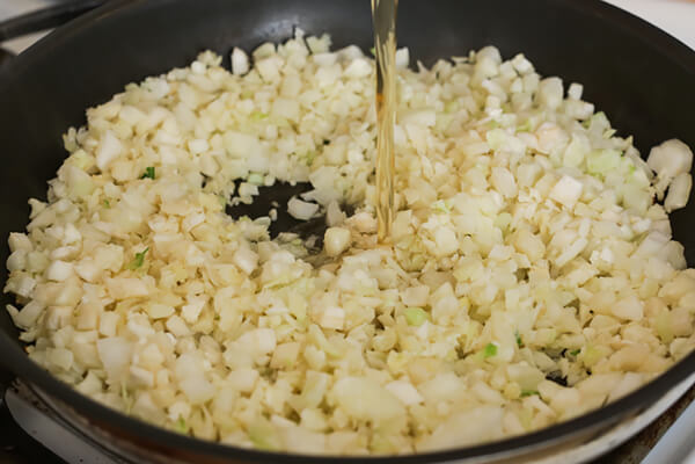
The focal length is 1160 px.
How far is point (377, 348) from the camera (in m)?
0.367
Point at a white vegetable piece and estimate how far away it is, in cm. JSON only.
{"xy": [670, 159], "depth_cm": 41.2}
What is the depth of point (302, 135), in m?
0.446
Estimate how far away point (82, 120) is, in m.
0.433
